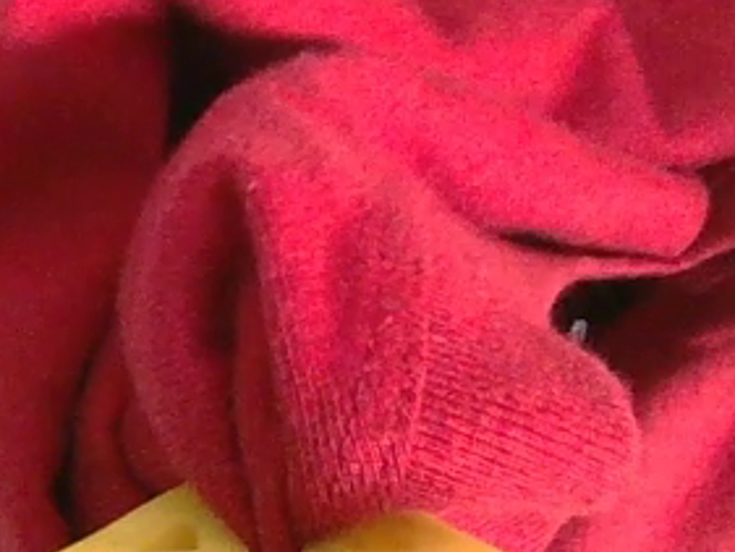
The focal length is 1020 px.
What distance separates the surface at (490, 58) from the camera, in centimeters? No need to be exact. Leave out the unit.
19
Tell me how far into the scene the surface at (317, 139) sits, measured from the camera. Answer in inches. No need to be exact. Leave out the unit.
3
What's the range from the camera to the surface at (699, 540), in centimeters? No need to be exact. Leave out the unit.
23
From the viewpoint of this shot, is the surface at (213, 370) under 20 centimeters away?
Yes.
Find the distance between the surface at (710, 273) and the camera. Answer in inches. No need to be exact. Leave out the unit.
9
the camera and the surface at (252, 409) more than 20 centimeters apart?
No.
